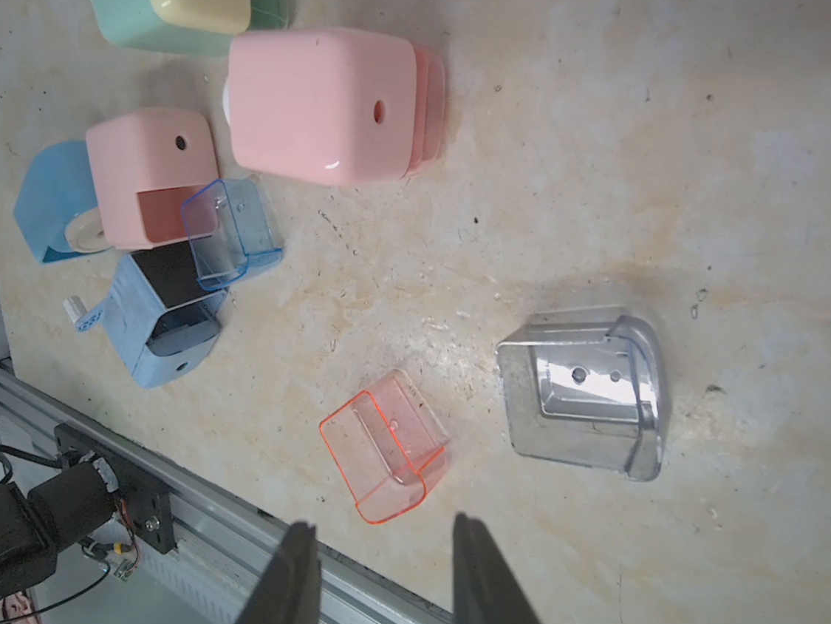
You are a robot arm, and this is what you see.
| shift to point the gripper at the small pink sharpener at <150, 151> | left by 5.7in, up by 0.2in |
| forward reach from the gripper tips to the light blue sharpener at <56, 204> | 10.6in |
| forward end effector travel left to the small pink sharpener at <150, 151> | 8.8in |
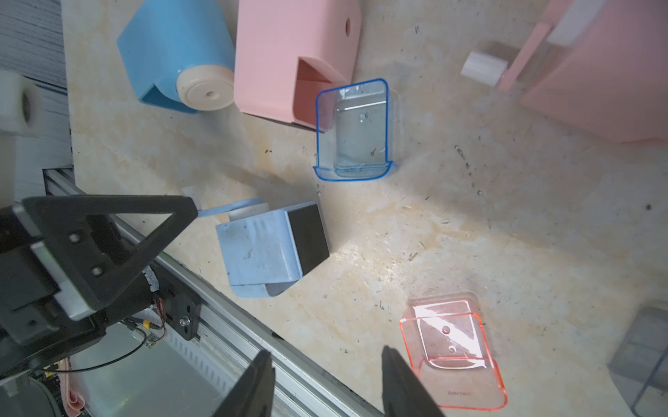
| forward reach from the gripper tips to the light blue sharpener at <272, 242> | 3.2in |
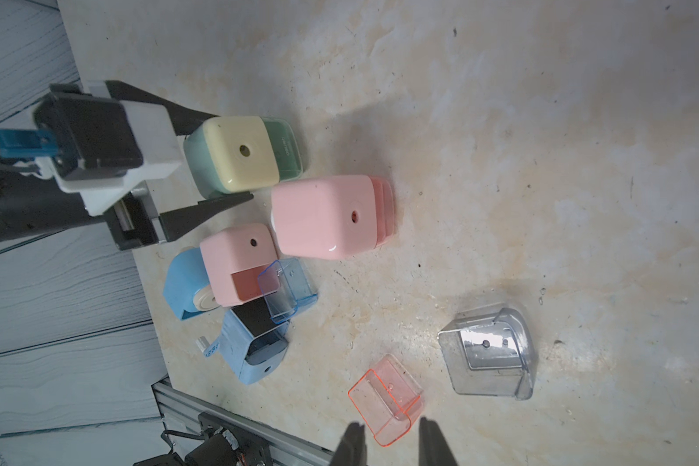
| forward reach from the gripper tips to the pencil sharpener at <243, 154> | 7.3in |
